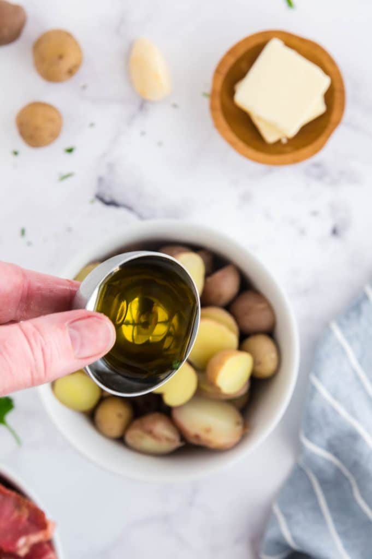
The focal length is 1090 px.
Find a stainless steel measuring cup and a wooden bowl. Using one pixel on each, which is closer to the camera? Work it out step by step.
Stainless steel measuring cup: pixel (90, 304), depth ≈ 51.0 cm
Wooden bowl: pixel (242, 121), depth ≈ 64.0 cm
Compare the depths: 51.0 < 64.0
Answer: stainless steel measuring cup
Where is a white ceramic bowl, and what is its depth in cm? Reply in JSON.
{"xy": [260, 400], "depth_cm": 61.7}
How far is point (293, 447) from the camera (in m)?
0.665
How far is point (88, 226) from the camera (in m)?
0.649
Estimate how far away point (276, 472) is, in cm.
66.7
